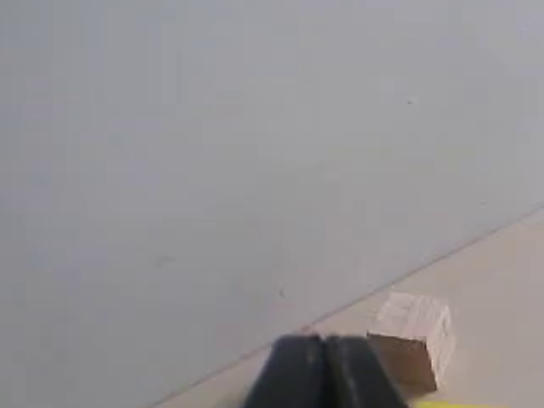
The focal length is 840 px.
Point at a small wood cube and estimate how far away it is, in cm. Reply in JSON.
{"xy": [411, 333], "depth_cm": 64.0}
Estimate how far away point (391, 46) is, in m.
0.68
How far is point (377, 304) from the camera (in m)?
0.76
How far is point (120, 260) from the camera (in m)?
0.64
